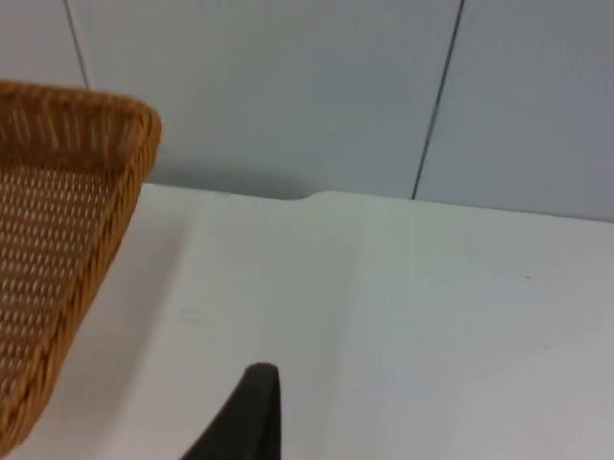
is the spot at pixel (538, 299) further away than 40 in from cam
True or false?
false

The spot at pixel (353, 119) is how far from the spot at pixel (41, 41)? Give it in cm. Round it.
35

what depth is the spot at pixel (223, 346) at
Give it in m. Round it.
0.58

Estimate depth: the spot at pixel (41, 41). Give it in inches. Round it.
25

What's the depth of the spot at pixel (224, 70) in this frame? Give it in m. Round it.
0.63

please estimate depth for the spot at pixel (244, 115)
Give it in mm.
678

